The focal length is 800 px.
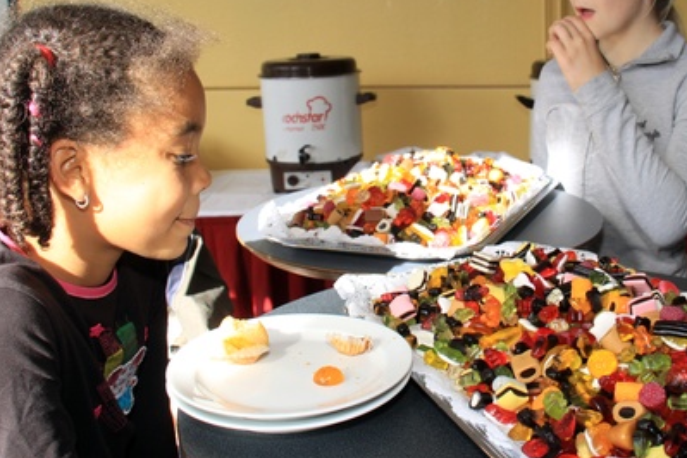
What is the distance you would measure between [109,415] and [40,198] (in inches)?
11.7

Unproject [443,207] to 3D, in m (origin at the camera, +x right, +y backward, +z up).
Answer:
(0.22, -1.77, 0.05)

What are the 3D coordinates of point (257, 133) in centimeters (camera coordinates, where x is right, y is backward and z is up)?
(-38, -359, 42)

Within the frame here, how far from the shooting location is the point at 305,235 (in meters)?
1.70

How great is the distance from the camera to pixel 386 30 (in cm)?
342

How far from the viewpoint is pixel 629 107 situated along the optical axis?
1.67m

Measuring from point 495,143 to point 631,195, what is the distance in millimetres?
1856

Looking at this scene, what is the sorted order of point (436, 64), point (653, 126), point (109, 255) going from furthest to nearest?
point (436, 64) → point (653, 126) → point (109, 255)

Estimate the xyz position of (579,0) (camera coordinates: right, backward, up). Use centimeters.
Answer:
(56, -185, 54)

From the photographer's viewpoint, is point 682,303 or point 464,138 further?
point 464,138

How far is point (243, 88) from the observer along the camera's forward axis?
355 centimetres

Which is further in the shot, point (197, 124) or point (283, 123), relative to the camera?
point (283, 123)

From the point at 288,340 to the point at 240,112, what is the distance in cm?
256

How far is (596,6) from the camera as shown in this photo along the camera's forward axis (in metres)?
1.83

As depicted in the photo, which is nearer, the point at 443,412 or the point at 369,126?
the point at 443,412

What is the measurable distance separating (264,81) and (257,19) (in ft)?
2.70

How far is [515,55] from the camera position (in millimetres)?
3359

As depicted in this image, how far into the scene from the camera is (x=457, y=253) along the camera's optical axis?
1564 millimetres

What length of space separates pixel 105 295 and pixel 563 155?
123cm

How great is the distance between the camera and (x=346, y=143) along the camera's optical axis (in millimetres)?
2782

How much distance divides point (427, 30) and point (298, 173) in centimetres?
102

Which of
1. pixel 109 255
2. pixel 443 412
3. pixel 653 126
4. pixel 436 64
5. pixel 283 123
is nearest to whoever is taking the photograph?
pixel 443 412

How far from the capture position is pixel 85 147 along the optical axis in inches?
39.0
